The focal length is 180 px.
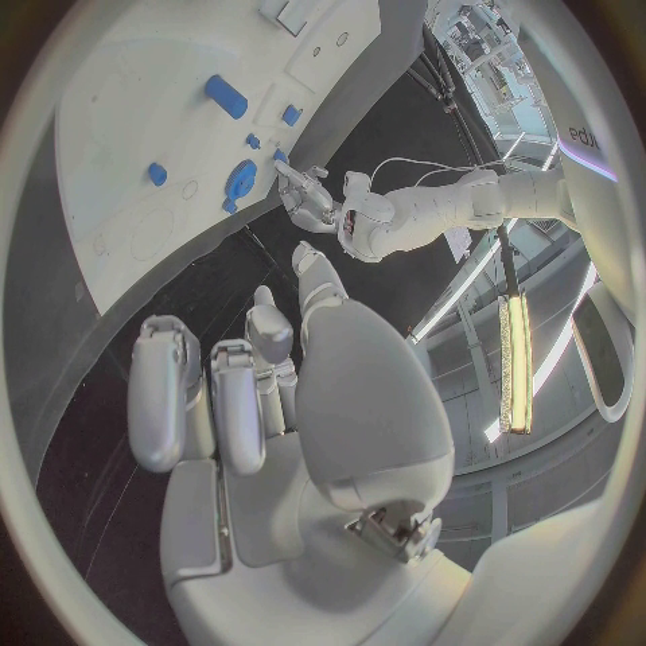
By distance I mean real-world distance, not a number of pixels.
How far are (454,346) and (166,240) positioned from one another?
315.6cm

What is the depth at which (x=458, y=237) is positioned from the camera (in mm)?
935

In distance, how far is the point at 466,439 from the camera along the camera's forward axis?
74.09 inches

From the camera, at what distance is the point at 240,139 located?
0.180 metres

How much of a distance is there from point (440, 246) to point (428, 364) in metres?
2.090

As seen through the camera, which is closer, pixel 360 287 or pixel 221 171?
pixel 221 171

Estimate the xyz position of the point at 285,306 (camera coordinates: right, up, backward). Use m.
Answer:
(-0.181, 0.078, -1.041)

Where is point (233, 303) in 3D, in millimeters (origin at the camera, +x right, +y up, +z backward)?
(-406, 75, -823)

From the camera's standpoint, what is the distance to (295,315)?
3.459 ft

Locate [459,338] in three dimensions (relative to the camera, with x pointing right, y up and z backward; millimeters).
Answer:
(2169, -191, -2253)

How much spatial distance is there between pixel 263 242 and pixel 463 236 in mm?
1309

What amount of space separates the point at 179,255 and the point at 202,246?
66 millimetres

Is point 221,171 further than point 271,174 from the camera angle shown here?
No

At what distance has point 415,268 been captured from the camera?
100.5cm

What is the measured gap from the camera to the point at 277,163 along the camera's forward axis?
0.281 metres

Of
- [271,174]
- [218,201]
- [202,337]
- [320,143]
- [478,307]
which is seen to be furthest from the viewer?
[478,307]

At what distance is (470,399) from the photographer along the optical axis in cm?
198.6

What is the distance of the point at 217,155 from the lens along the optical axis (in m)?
0.168

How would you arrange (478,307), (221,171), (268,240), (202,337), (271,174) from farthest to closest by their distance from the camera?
(478,307) > (268,240) > (202,337) > (271,174) > (221,171)

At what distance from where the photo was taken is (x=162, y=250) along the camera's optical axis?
0.189 meters

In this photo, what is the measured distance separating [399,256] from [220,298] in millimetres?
987

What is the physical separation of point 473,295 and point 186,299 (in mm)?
3597

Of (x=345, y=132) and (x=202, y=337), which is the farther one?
(x=202, y=337)
